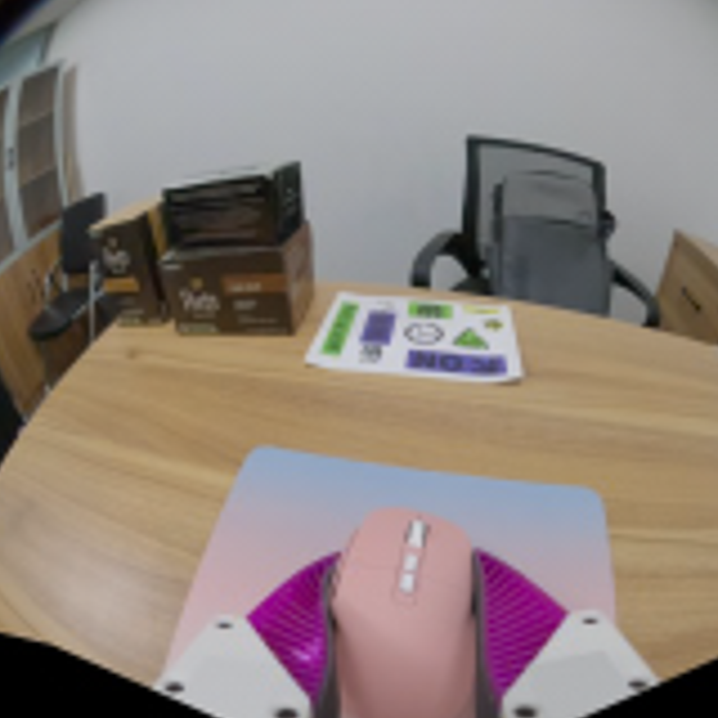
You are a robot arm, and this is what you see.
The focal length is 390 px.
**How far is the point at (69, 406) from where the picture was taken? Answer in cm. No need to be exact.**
Approximately 35cm.

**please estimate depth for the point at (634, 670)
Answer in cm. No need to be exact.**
The depth is 5cm.

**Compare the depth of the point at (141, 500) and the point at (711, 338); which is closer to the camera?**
Pretty sure it's the point at (141, 500).

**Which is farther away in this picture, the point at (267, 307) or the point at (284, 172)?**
It's the point at (267, 307).

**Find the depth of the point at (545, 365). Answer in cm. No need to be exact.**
Looks like 36cm.

